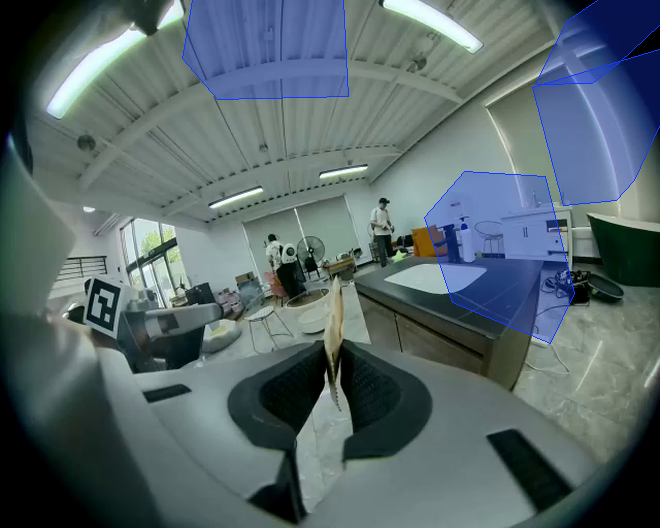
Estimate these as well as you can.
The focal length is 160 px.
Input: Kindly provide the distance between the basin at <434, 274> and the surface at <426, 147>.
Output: 3.67 m
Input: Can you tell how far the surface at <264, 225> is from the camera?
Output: 4.67 m
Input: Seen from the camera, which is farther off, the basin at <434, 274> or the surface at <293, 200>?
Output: the surface at <293, 200>
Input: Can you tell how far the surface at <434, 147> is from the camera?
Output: 2.47 m
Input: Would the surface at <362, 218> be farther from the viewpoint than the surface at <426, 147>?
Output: yes
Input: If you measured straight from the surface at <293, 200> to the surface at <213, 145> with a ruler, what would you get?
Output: 3.16 m
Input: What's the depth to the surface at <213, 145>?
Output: 1.60 m
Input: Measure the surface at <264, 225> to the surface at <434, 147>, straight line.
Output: 5.00 m
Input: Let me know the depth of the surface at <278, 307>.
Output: 3.49 m
